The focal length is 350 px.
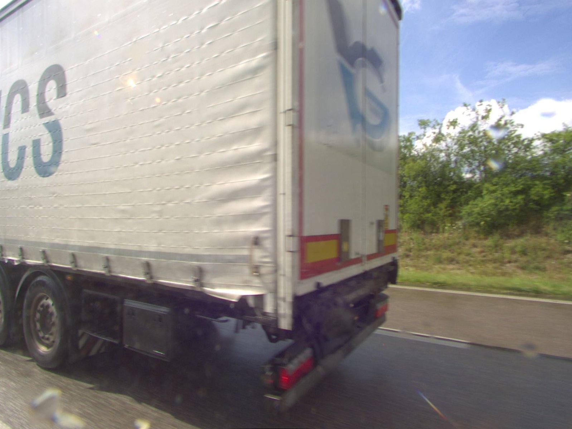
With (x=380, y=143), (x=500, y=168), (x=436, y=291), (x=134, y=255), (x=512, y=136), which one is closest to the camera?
(x=134, y=255)

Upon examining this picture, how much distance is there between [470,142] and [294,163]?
614 inches

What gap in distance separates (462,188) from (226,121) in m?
17.3

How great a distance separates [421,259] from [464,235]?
6.65 feet

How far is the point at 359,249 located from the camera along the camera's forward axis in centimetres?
257

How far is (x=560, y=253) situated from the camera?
40.4ft

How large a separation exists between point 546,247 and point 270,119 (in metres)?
14.1

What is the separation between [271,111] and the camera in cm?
209

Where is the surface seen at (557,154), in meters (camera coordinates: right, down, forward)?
(11.51, -2.45, 15.55)

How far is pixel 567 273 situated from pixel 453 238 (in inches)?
176

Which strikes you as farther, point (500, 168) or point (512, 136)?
point (512, 136)

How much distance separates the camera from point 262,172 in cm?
210

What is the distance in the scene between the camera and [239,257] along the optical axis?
7.09 feet

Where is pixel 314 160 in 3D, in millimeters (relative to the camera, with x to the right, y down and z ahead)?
(154, -288, 1969)

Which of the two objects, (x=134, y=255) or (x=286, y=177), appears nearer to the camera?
(x=286, y=177)

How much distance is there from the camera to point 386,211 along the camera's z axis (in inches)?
119

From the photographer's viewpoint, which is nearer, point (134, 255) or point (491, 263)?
point (134, 255)

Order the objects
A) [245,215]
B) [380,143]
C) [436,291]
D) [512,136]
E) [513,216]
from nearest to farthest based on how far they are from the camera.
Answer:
1. [245,215]
2. [380,143]
3. [436,291]
4. [513,216]
5. [512,136]

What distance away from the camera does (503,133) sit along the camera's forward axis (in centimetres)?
1756

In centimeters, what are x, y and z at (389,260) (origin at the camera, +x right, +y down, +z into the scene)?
(91, 39, 315)

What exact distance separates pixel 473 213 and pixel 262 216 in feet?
48.4

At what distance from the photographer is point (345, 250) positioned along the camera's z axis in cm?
230

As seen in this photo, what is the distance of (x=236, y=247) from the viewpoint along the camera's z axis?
85.8 inches
